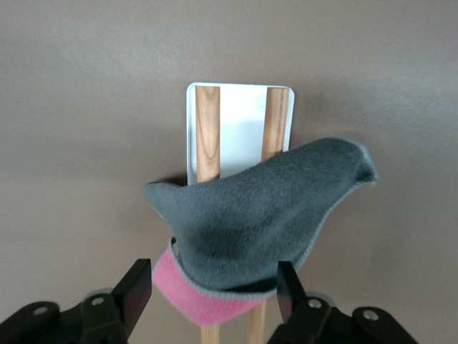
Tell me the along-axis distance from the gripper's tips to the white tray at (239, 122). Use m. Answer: Something like 0.129 m.
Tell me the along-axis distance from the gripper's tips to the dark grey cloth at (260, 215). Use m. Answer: Something like 0.019 m.
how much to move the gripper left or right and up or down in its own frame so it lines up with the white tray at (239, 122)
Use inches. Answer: To line the gripper up with the white tray at (239, 122) in its own frame, it should move 0.7 in to the right and 4.1 in up.
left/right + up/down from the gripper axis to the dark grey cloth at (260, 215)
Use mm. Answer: Move 29 mm to the right and 35 mm up.
